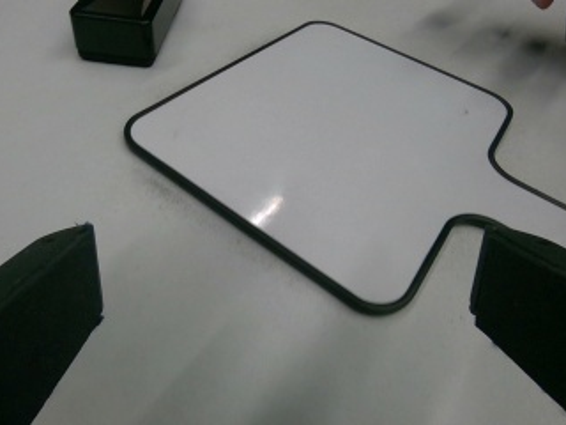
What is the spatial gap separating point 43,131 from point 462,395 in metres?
0.22

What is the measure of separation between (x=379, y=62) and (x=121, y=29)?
17.5cm

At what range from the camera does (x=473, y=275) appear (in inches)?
6.81

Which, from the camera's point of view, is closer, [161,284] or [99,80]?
[161,284]

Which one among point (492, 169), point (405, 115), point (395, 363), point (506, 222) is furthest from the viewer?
point (405, 115)

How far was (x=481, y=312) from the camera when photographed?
8.9cm

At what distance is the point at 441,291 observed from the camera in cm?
16.6

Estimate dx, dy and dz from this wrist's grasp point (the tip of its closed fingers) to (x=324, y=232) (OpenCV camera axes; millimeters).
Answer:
(18, 1, 58)

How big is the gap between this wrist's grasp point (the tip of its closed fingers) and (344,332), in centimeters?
5.4

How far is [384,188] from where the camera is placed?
0.646 feet

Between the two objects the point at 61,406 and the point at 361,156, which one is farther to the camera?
the point at 361,156

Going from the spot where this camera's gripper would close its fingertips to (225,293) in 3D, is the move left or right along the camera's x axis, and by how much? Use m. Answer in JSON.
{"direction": "left", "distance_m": 0.023}

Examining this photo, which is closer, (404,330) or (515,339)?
(515,339)

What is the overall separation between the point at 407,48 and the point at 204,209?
0.766 feet

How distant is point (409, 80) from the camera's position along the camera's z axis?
270 mm

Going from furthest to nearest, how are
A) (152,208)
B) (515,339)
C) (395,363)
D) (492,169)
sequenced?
(492,169)
(152,208)
(395,363)
(515,339)

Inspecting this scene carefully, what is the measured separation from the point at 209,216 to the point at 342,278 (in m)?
0.06

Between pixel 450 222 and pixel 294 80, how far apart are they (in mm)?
129

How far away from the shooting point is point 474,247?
0.18 meters

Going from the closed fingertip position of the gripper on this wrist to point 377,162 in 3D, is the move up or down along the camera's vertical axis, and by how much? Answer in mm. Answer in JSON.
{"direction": "up", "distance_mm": 34}

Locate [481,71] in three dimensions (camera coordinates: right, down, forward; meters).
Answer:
(0.151, -0.108, 0.306)

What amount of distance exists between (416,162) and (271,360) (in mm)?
135

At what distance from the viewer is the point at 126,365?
0.12m

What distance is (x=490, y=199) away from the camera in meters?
0.20

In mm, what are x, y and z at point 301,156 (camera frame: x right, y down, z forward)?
(9, -29, 202)

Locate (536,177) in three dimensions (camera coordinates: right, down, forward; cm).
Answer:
(14.3, -2.0, 22.9)

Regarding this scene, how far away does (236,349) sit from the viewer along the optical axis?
13.5 cm
